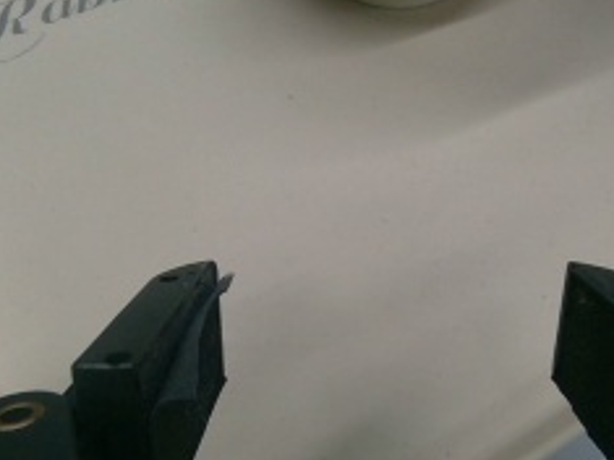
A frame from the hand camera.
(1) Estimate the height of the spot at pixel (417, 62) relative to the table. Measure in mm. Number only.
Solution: 0
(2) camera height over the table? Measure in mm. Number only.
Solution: 137
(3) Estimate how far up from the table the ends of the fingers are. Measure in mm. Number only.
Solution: 36
